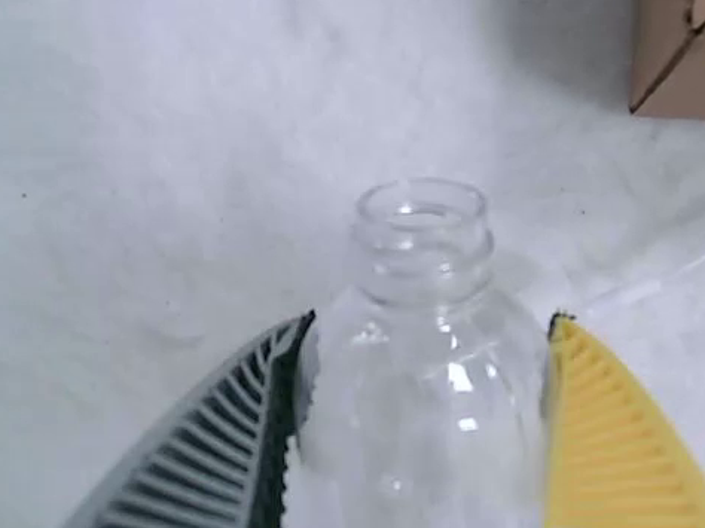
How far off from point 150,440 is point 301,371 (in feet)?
0.10

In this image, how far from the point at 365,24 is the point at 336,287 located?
70 mm

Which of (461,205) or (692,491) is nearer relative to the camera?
(692,491)

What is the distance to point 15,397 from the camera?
0.19 m

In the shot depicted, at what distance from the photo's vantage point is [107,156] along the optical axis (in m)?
0.19

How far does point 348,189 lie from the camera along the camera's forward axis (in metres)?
0.17

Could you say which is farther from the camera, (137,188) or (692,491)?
(137,188)

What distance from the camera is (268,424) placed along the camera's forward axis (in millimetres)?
104

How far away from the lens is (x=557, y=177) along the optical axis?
0.534ft

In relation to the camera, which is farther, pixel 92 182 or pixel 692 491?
pixel 92 182

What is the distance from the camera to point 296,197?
17.8cm

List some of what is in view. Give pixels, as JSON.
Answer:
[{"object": "uncapped bottle", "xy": [420, 382]}]

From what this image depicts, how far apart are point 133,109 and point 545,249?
0.12 metres

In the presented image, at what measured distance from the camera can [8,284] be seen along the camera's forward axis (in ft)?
0.64

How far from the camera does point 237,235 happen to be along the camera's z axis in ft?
0.59

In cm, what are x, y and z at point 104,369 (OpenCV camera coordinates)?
(-6.7, 2.8, 18.7)

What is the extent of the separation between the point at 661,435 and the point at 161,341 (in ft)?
0.43

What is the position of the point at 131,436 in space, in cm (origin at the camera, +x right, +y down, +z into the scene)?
(-5.8, 4.6, 18.4)
